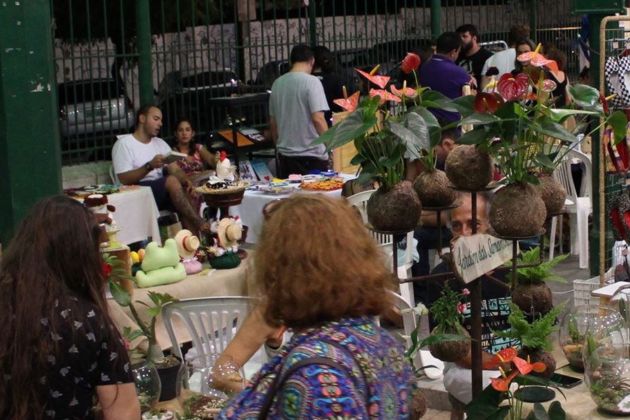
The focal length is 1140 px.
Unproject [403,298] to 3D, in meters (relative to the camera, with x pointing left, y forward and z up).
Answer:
(-0.42, 5.37, -0.41)

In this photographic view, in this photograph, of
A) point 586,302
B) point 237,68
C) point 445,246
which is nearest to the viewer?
point 586,302

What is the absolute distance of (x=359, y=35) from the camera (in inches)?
487

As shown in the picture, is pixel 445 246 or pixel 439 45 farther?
pixel 439 45

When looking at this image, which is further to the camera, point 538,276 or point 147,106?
point 147,106

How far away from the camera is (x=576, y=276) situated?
8.43 m

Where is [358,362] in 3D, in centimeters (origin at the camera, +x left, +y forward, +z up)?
(-10, 250, -33)

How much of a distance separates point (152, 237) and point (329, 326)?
6420 mm

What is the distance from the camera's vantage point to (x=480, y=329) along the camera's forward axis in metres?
3.68

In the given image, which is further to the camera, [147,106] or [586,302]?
[147,106]

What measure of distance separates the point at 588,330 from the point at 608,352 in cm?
15

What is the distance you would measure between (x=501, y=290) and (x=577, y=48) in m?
9.51

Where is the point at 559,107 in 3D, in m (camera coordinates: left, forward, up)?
(-1.01, 4.63, 0.42)

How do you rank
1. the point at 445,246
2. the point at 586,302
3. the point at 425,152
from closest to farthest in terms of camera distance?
the point at 425,152 < the point at 586,302 < the point at 445,246

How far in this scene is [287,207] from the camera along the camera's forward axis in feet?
8.89

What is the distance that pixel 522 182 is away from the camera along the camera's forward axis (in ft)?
12.0

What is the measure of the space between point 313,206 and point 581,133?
6.52ft

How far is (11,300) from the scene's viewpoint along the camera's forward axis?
3103 mm

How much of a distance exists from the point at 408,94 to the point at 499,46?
8.35 metres

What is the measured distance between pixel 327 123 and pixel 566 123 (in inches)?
190

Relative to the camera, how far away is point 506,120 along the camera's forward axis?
142 inches

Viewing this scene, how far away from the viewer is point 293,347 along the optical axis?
99.3 inches

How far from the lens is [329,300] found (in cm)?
257
